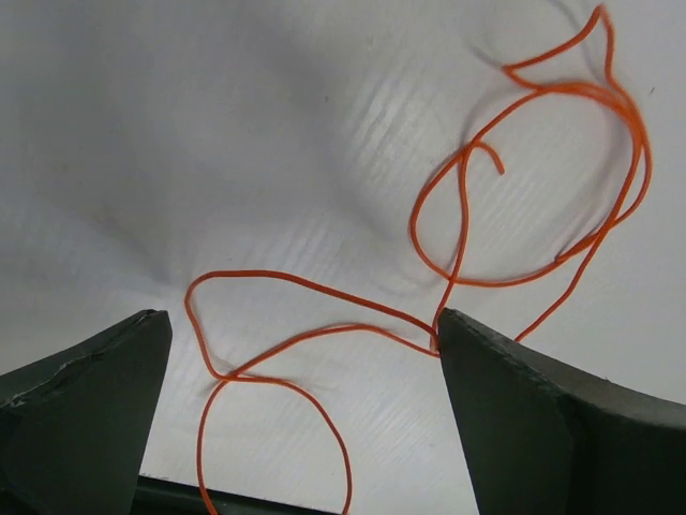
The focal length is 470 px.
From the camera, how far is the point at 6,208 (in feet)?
0.425

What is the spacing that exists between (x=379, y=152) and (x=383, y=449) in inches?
5.94

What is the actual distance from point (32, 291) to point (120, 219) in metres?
0.040

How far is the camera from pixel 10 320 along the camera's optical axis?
5.81 inches

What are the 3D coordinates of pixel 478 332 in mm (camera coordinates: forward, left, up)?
(120, -34, -19)

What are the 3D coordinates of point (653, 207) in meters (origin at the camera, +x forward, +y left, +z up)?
(0.191, -0.122, 0.020)

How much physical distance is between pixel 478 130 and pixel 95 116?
0.383 ft

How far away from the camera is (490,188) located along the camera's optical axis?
16.8 cm

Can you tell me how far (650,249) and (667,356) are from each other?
7.8 centimetres

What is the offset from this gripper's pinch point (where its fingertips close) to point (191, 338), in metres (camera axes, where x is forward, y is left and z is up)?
(0.021, 0.043, -0.010)

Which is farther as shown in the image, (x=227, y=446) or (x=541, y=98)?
(x=227, y=446)

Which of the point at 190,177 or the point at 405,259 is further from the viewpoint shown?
the point at 405,259

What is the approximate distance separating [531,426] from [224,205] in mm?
104

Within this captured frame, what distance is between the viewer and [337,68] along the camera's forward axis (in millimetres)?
134

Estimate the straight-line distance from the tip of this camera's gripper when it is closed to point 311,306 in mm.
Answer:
27

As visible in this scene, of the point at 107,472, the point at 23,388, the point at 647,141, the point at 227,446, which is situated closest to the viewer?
the point at 23,388

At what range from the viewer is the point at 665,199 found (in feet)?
0.624

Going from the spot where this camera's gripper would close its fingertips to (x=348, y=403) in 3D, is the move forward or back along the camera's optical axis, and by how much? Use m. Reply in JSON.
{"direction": "forward", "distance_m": 0.059}

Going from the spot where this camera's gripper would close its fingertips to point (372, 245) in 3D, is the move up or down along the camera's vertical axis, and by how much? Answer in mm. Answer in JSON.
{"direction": "up", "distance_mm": 24}

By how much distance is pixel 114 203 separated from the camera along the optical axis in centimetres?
13.7

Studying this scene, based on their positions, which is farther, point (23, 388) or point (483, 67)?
point (483, 67)

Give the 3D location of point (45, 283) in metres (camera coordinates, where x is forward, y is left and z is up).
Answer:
(0.144, 0.097, -0.009)

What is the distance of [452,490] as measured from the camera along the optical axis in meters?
0.265

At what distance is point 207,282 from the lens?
15.9 centimetres

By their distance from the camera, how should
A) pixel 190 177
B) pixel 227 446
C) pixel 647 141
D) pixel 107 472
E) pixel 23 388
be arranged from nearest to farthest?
pixel 23 388 → pixel 107 472 → pixel 190 177 → pixel 647 141 → pixel 227 446

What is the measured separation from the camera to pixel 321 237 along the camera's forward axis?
0.161 m
